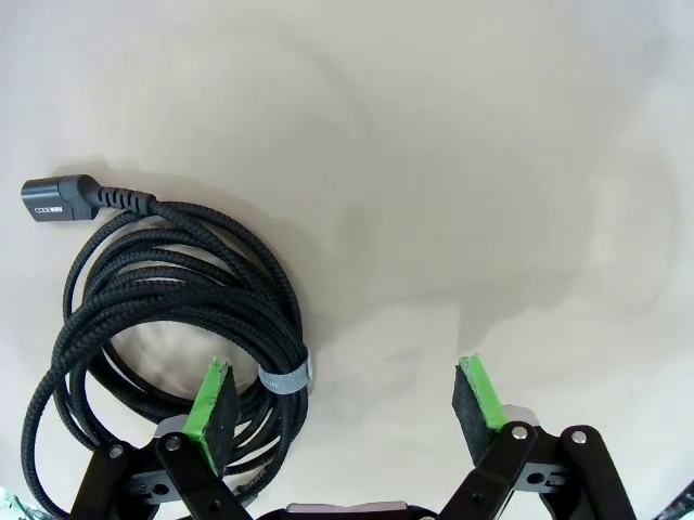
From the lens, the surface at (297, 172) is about 0.125 m away.
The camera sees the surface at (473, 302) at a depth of 0.151 m.
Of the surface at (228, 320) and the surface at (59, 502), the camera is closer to the surface at (228, 320).
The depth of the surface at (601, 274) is 0.150 m.
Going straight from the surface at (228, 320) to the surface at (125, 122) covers 0.076 m.
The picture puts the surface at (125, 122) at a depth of 0.112 m.
